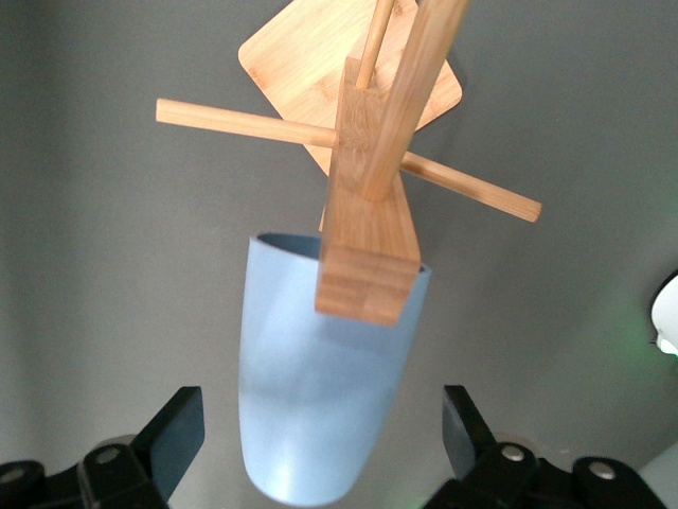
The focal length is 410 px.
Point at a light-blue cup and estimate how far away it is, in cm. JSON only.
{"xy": [321, 373], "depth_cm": 15.7}
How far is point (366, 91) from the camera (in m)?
0.25
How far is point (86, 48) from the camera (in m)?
0.39
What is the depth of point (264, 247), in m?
0.16
